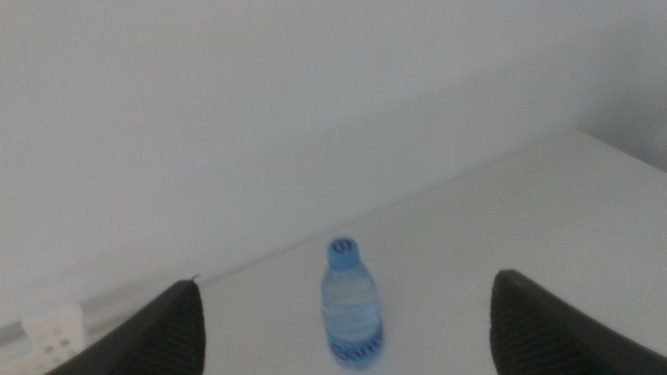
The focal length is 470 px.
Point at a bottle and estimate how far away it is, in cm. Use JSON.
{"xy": [350, 298], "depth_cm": 47.3}
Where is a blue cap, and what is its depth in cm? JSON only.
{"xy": [344, 258], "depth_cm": 45.9}
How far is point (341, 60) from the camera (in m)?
0.59
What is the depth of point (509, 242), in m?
0.67
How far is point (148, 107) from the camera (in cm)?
50.8
